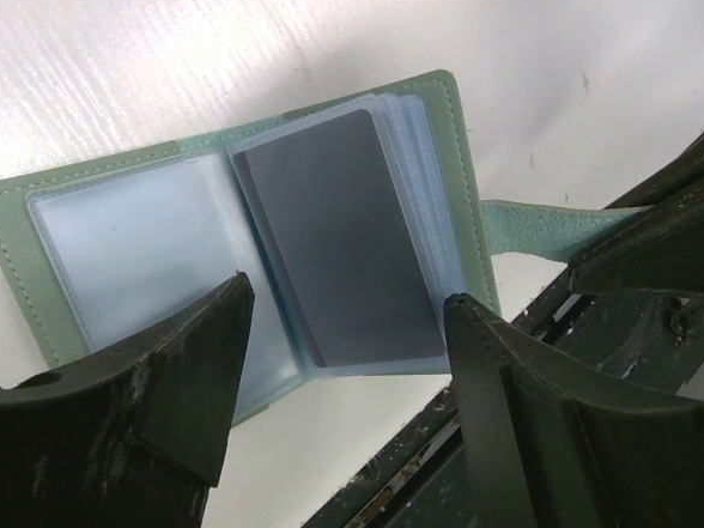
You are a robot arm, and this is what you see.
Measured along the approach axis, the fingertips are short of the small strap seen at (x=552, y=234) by 1.2 centimeters.
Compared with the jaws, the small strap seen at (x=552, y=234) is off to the right.
